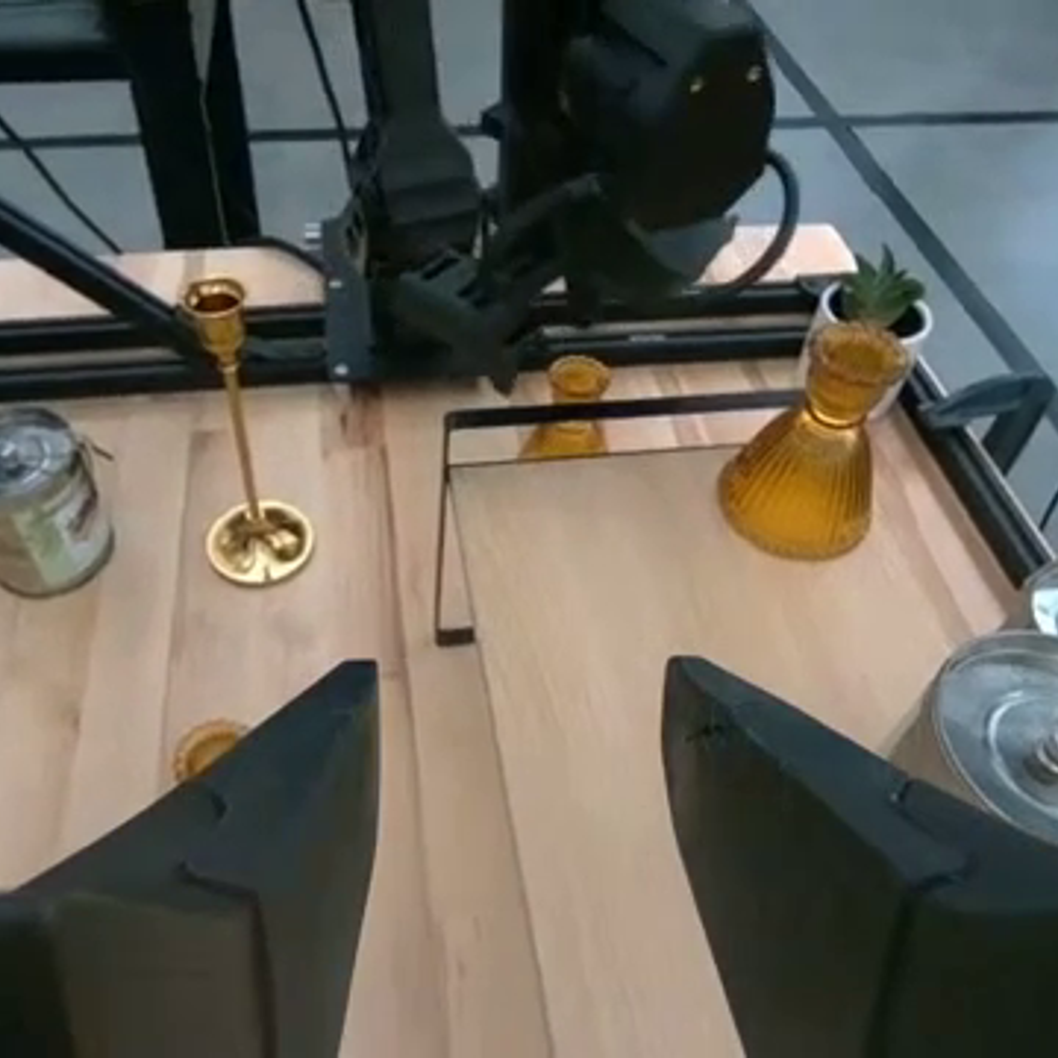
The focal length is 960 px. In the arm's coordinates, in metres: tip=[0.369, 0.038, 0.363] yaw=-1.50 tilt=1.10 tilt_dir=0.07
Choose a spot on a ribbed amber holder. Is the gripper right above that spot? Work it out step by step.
Ribbed amber holder: pixel (794, 480)
Where the gripper would land: below the picture
Error right in the picture ≈ 0.146 m
Error up in the picture ≈ 0.240 m
Picture right, in the arm's axes = (cos(yaw), sin(yaw)) = (cos(-1.50), sin(-1.50)) = (0.071, -0.997)
Picture up, in the arm's axes = (-sin(yaw), cos(yaw)) = (0.997, 0.071)
Move = error right × picture right + error up × picture up = 0.146 × (0.071, -0.997) + 0.240 × (0.997, 0.071) = (0.250, -0.129) m
New position = tip + move = (0.369, 0.038) + (0.250, -0.129) = (0.619, -0.091) m
Length of the move = √(0.250² + (-0.129)²) = 0.281 m
Lined up (within 0.02 m)? 0.281 ≥ 0.02, so no
